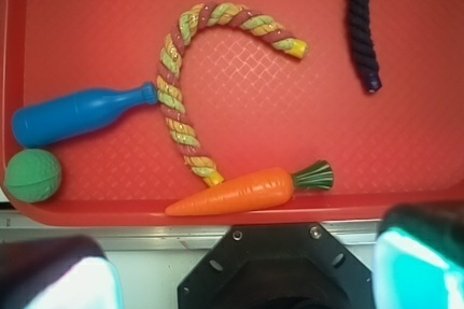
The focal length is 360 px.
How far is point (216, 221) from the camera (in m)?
0.262
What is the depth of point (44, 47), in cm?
28.9
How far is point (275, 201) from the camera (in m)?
0.258
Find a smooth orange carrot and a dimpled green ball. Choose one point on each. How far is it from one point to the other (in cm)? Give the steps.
Smooth orange carrot: pixel (235, 192), depth ≈ 25.7 cm
Dimpled green ball: pixel (33, 176), depth ≈ 24.5 cm
Difference in the image plane ≈ 14.3 cm
Depth difference = 25.7 - 24.5 = 1.2 cm
Straight-line distance = sqrt(difference in the image plane^2 + depth difference^2) = sqrt(14.3^2 + 1.2^2) = 14.4 cm
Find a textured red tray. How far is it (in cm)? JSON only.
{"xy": [408, 137], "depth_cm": 29.0}
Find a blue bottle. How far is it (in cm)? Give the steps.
Location: (79, 114)
Edge pixels: (13, 133), (156, 91)
Span in pixels = sqrt((156 - 13)^2 + (133 - 91)^2) = 149 px
Actual span ≈ 11.3 cm
Distance = focal length * actual span / span in pixels = 360 * 11.3 / 149 = 27.3 cm
